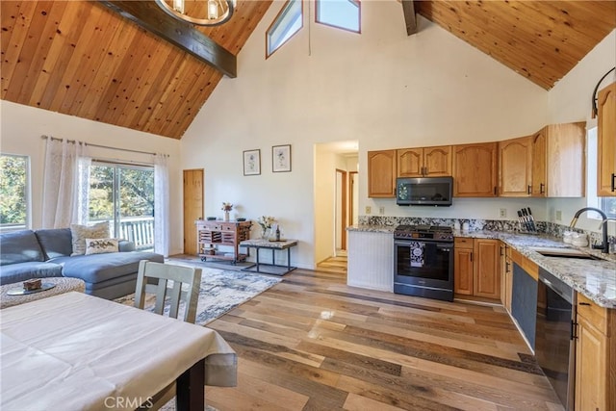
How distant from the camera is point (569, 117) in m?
3.00

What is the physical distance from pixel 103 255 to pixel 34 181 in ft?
6.06

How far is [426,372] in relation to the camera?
2.16 metres

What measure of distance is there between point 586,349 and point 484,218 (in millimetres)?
2758

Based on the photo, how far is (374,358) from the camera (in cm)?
234

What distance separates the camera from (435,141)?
4172 millimetres

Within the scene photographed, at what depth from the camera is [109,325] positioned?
123 cm

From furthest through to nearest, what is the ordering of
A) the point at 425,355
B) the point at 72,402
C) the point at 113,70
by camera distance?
1. the point at 113,70
2. the point at 425,355
3. the point at 72,402

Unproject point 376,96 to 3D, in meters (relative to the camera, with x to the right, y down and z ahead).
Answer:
(1.14, -1.80, 4.53)

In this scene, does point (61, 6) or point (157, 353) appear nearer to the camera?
point (157, 353)

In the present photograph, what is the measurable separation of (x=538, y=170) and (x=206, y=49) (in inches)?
218

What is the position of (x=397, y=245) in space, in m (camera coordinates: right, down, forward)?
(1.23, 0.55, 3.74)

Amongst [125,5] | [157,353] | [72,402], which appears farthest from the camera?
[125,5]

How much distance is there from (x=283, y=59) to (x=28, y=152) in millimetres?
4476

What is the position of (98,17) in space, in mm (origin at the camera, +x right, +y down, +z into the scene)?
(-2931, -2628, 3824)

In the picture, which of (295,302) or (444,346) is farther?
(295,302)

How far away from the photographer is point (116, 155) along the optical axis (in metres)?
5.43

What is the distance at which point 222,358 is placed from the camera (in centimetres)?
115

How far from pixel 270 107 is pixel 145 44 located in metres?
2.26

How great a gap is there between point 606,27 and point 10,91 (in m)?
6.95

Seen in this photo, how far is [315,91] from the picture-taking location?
5.01 meters

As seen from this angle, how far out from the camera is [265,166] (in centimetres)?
555

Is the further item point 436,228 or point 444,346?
point 436,228
